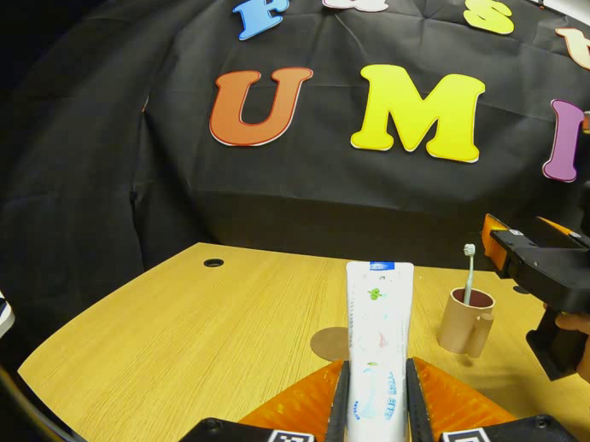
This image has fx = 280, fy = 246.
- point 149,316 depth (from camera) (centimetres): 42.1
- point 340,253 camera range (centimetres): 73.0
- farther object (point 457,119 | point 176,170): point 176,170
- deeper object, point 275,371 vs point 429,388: point 275,371
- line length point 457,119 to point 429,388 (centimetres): 74.7
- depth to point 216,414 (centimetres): 22.8
